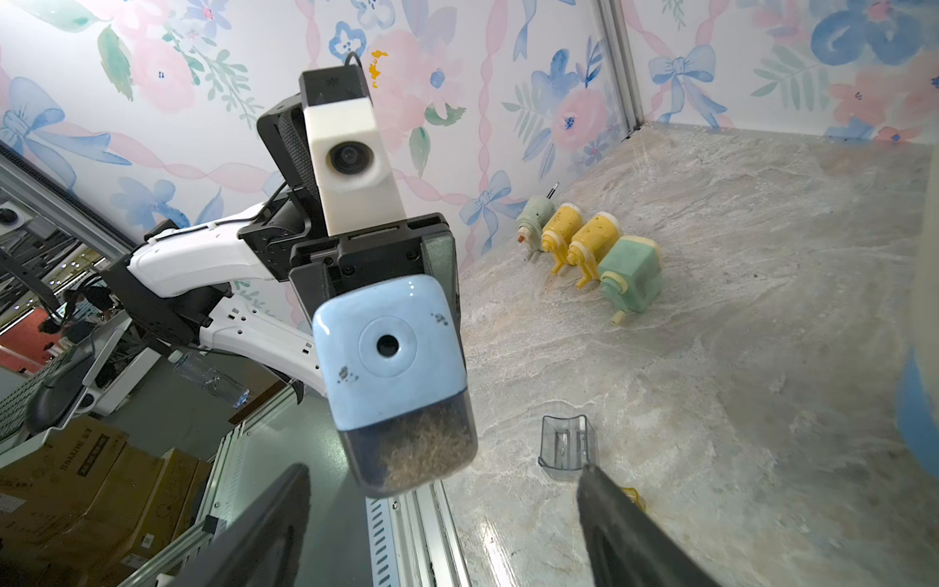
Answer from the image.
In this image, the full tray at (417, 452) sits on the gripper's left.
The gap between the jaw tips and the blue sharpener is about 49mm.
The distance between the camera and the full tray comes out to 128mm.
